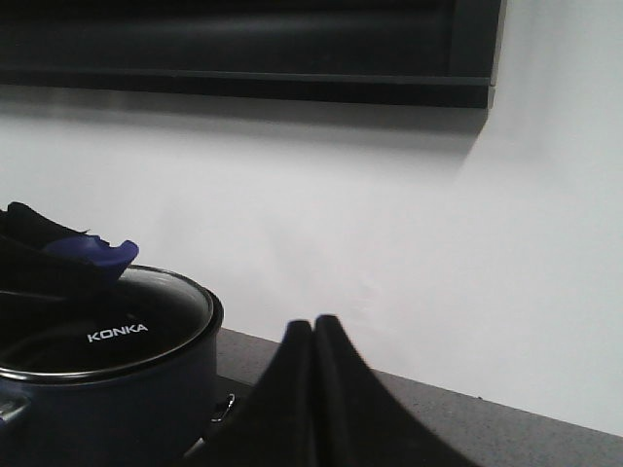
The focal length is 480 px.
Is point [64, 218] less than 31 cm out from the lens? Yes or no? No
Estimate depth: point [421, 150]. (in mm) 483 mm
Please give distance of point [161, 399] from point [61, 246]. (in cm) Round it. 13 cm
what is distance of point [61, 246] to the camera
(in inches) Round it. 13 in
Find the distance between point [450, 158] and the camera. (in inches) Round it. 19 in
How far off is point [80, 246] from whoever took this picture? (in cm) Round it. 35 cm
